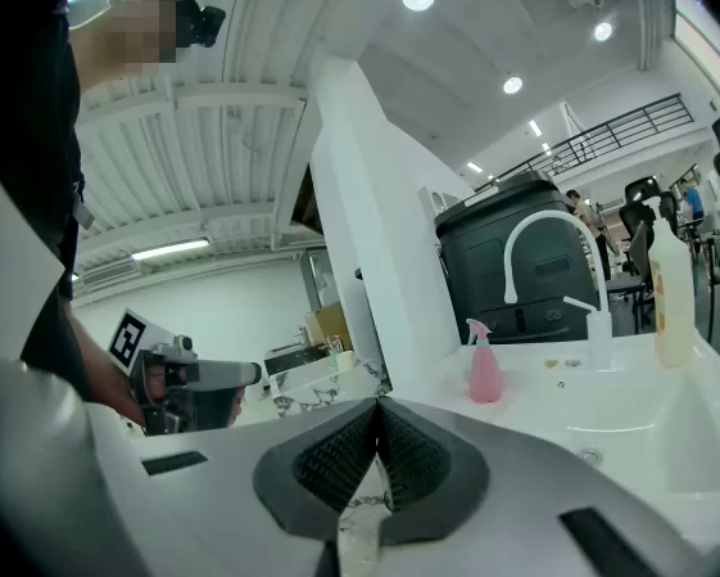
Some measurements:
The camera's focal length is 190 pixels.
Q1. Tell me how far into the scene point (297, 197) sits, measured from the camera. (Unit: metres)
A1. 2.423 metres

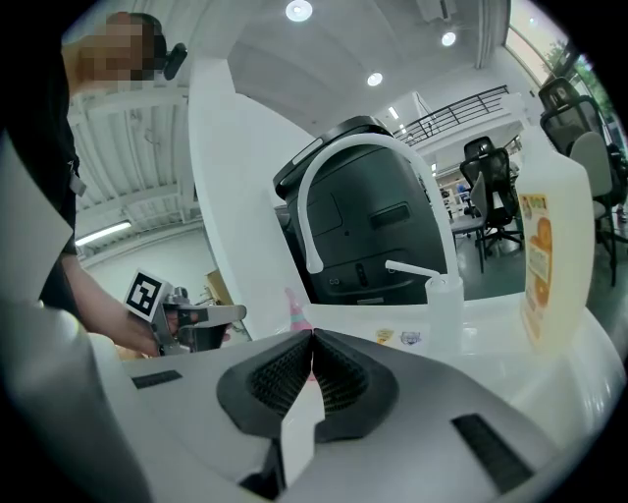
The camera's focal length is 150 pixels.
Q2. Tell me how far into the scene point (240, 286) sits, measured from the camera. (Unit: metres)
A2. 0.436 metres

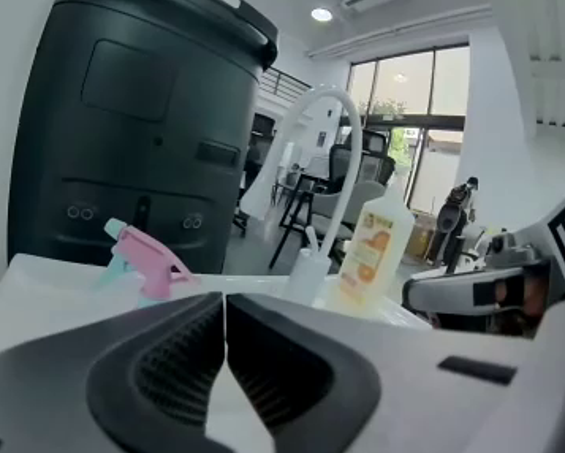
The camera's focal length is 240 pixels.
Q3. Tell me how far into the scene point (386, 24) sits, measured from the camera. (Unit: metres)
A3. 4.270 metres

